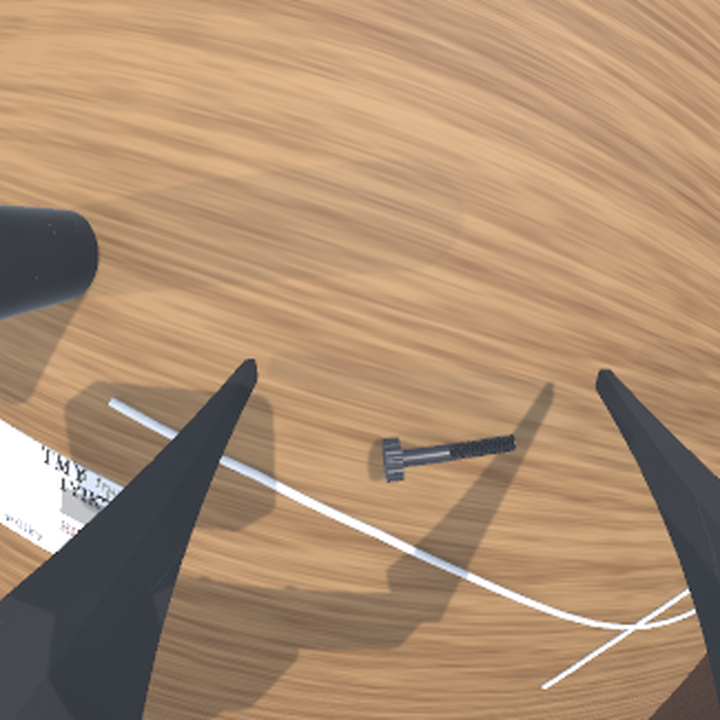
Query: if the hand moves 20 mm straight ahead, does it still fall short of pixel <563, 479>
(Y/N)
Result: N.
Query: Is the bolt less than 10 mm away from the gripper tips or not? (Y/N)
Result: N.
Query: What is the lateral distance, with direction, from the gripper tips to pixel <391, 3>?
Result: Left by 13 mm.
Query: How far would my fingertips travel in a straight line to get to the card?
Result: 164 mm.
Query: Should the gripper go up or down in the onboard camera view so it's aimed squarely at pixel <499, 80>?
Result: Up.
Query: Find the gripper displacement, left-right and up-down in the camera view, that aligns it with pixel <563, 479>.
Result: Right by 54 mm, down by 54 mm.
